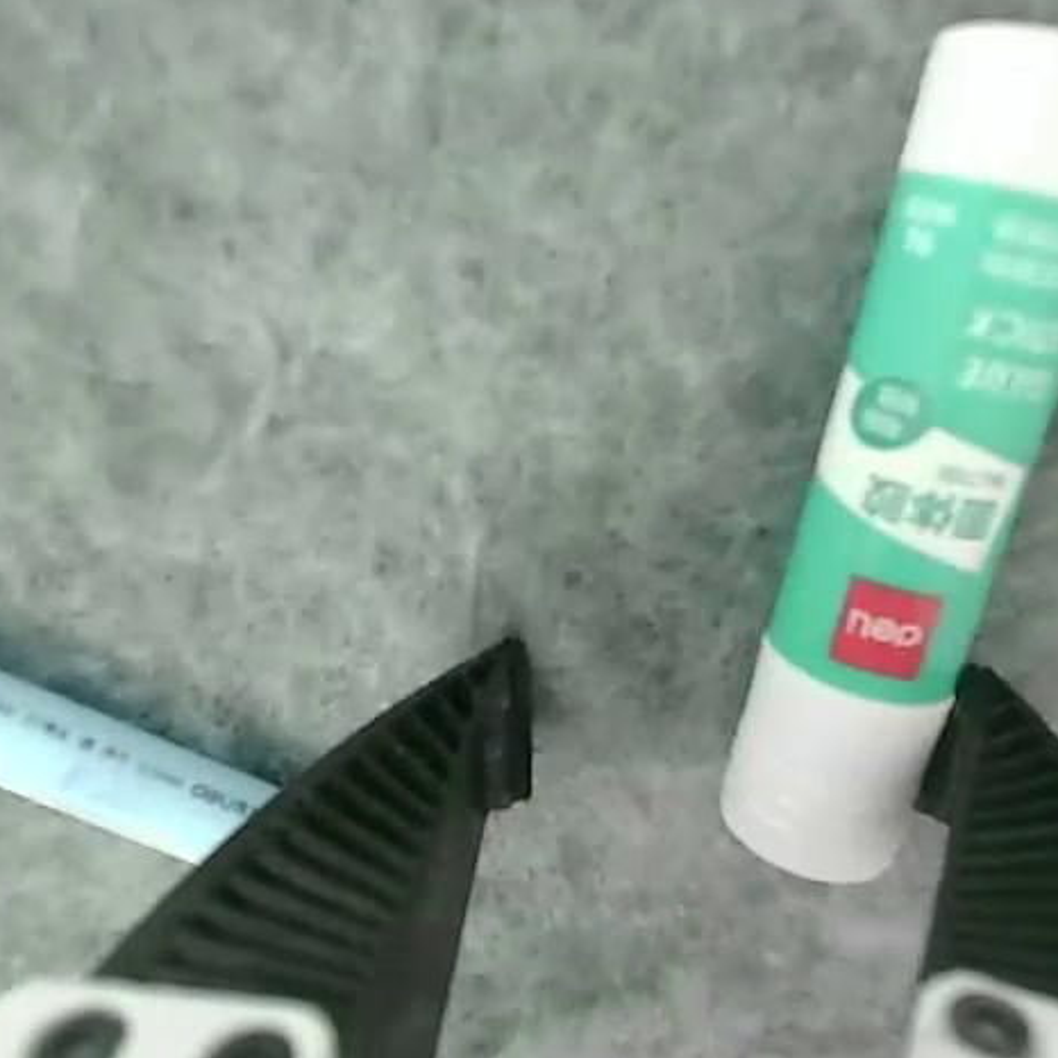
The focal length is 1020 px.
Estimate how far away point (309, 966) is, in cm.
8.3
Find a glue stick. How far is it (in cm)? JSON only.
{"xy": [934, 427], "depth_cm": 9.5}
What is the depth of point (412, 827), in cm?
9.7
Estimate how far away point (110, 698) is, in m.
0.120
